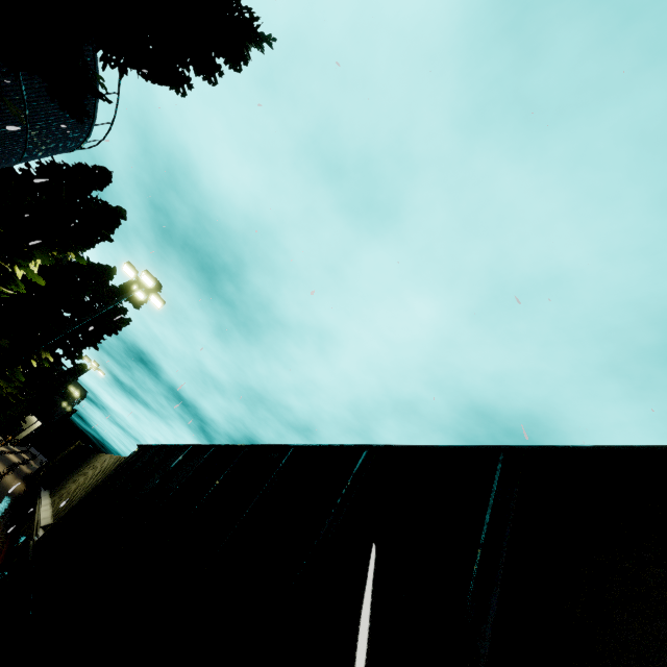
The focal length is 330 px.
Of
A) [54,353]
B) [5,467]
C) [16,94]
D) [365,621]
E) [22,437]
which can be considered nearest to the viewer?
[365,621]

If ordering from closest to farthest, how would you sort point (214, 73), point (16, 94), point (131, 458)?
1. point (131, 458)
2. point (214, 73)
3. point (16, 94)

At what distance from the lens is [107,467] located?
1188 cm

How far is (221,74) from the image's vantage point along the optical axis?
9773mm

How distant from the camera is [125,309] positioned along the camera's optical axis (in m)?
33.7

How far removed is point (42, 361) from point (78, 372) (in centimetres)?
3532

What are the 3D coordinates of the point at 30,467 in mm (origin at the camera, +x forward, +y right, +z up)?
(51750, -46979, -20781)

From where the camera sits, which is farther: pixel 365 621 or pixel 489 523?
pixel 489 523

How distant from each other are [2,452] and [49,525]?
41.3 metres

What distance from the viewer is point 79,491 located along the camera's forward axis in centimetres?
1144

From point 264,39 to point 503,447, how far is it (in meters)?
14.0

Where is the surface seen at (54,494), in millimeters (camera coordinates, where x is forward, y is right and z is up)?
(14648, -12245, -7072)

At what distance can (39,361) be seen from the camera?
27.0 meters

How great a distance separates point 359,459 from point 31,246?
14300mm

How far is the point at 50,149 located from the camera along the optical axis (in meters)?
17.0

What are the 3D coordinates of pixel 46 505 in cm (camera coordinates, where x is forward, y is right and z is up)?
(1267, -1091, -655)

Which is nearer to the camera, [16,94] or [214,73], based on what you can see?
[214,73]

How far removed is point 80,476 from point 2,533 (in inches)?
131

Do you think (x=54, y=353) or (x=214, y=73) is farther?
(x=54, y=353)

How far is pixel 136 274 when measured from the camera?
15602 millimetres

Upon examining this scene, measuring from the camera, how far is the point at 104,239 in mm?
13461

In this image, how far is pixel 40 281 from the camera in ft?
40.5

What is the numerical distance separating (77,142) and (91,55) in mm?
5298
